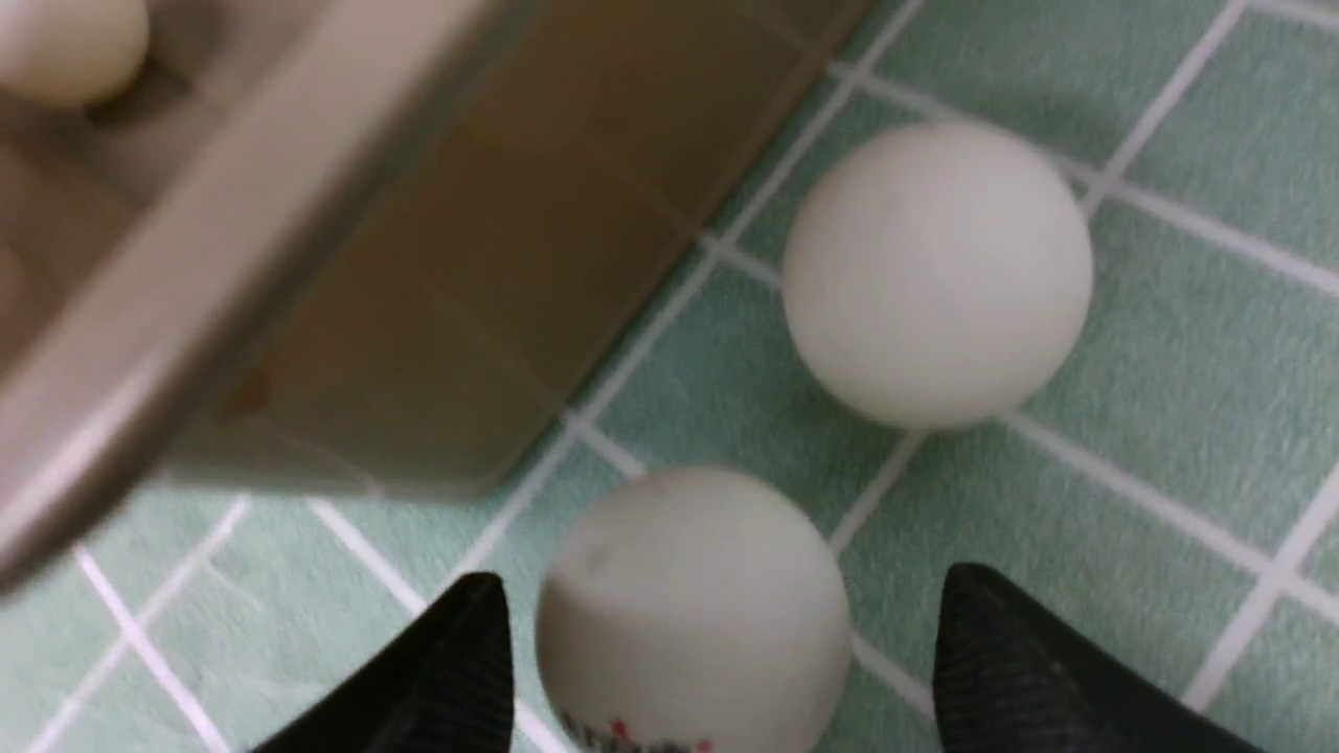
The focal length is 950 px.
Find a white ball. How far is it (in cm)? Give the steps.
Position in the image: (936, 270)
Edge pixels: (783, 275), (1092, 275)
Span in pixels = 1092 - 783 = 309 px
Actual span ≈ 3.5 cm
Depth = focal length * actual span / span in pixels = 950 * 3.5 / 309 = 10.8 cm
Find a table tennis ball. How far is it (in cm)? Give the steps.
Position in the image: (695, 613)
Edge pixels: (538, 610), (847, 610)
Span in pixels = 847 - 538 = 309 px
Actual span ≈ 3.4 cm
Depth = focal length * actual span / span in pixels = 950 * 3.4 / 309 = 10.5 cm
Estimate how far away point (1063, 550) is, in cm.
12.2
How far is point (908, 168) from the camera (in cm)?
11.0
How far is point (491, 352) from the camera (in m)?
0.122
